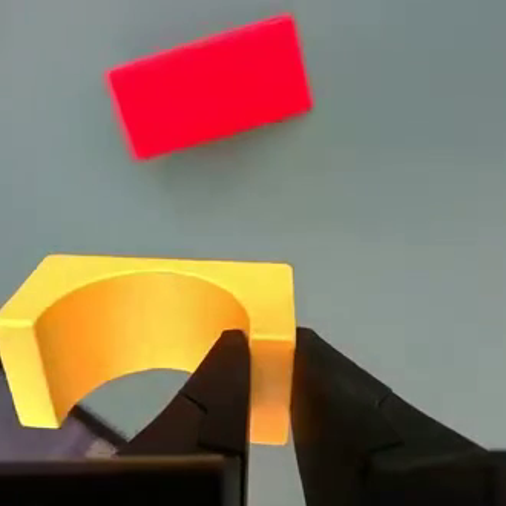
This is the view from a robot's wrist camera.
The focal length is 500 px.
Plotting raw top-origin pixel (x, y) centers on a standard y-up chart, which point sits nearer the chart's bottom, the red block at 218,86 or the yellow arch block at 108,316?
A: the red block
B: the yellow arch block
A: the red block
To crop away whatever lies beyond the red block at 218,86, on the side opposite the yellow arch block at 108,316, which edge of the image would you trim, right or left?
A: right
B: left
A: right
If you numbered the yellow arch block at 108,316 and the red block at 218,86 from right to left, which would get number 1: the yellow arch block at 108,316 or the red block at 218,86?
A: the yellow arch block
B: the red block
B: the red block
